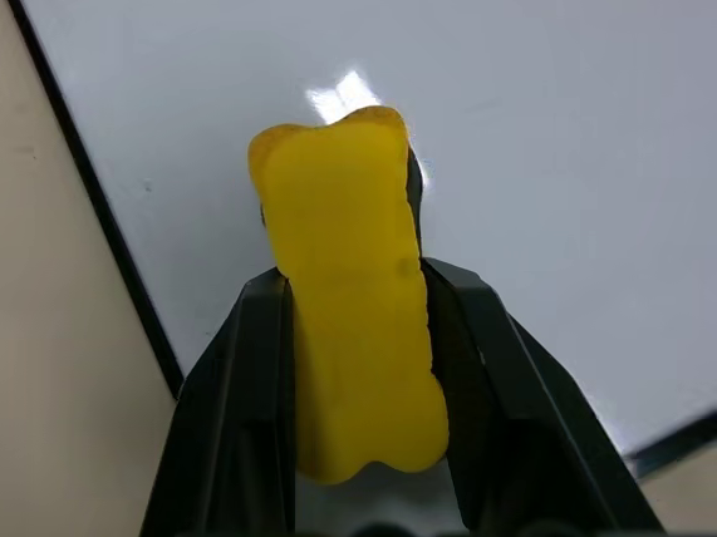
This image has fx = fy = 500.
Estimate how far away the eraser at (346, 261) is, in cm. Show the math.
Real span ≈ 5.8 cm
Edges: (324, 126), (380, 462)
Span in pixels = √((380 - 324)² + (462 - 126)²) = 341 px
Distance from the camera = focal length · real span / span in pixels = 500 · 5.8 / 341 = 8.5 cm
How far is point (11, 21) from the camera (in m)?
0.127
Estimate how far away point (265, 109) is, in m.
0.122
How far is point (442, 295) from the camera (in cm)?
8.0
